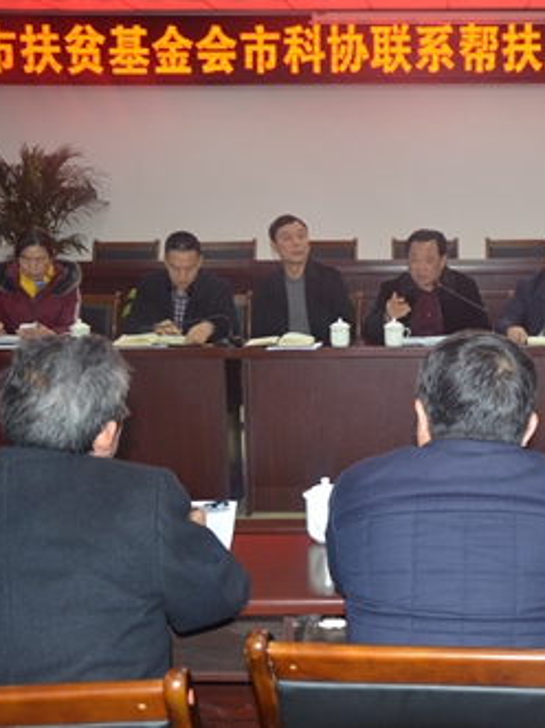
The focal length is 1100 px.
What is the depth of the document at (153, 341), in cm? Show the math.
Endpoints: (114, 340), (185, 340)
Physical span ≈ 32.2 cm
Apparent span = 185 - 114 = 71 px
Distance from the camera = focal length × physical span / apparent span = 1100 × 32.2 / 71 = 498.9 cm
